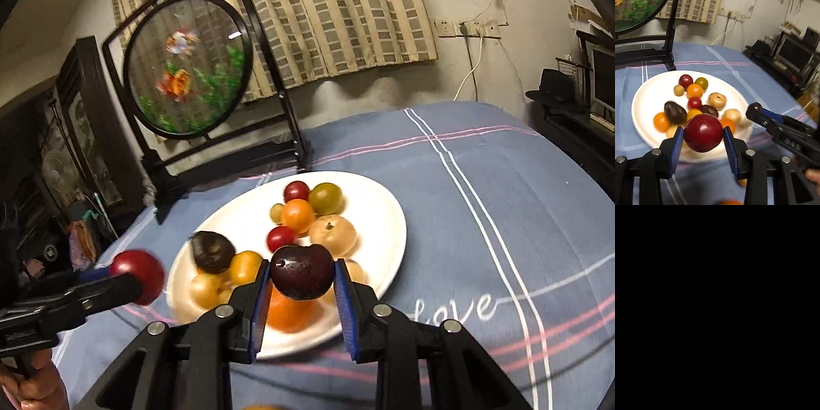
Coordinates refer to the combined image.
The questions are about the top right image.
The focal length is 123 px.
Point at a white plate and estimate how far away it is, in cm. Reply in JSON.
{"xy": [643, 98], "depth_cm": 24.1}
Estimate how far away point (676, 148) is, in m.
0.087
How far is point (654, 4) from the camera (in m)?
0.253
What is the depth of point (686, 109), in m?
0.272
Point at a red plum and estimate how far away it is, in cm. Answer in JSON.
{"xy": [703, 133], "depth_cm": 10.5}
